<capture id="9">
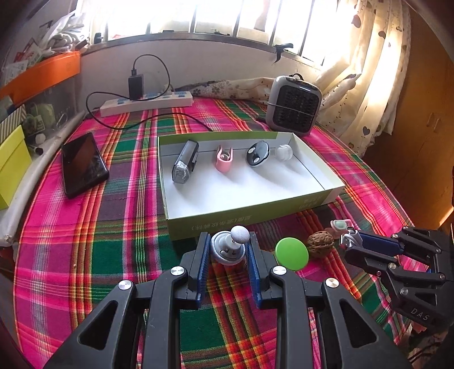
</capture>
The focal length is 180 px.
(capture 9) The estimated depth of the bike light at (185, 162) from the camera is 20.4cm.
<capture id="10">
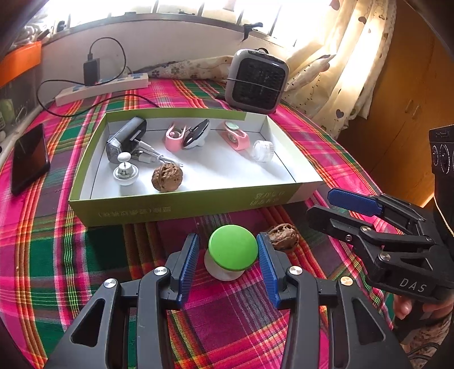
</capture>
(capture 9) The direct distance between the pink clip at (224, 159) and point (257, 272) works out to 19.0cm.
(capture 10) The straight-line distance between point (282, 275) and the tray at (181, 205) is 8.7cm.
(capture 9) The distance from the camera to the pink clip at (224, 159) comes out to 24.8cm.
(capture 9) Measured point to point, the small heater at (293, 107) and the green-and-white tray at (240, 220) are 29.6cm apart.
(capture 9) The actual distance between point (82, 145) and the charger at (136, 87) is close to 22.0cm.
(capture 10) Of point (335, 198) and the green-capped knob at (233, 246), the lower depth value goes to the green-capped knob at (233, 246).
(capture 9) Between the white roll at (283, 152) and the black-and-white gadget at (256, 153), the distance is 5.1cm.
